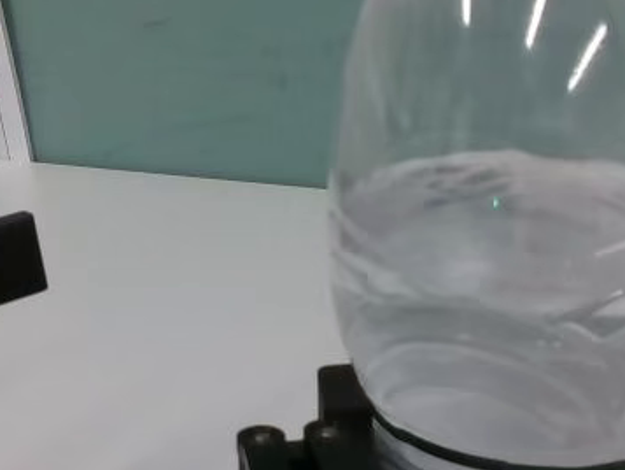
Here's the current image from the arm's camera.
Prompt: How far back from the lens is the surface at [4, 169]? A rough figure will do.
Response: Approximately 82 cm

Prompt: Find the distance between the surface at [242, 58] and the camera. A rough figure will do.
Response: Approximately 69 cm

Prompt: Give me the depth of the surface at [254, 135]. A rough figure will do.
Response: Approximately 71 cm

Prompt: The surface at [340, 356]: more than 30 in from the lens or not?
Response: Nope

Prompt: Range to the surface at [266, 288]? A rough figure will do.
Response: Approximately 56 cm

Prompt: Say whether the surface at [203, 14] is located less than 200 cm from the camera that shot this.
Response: Yep

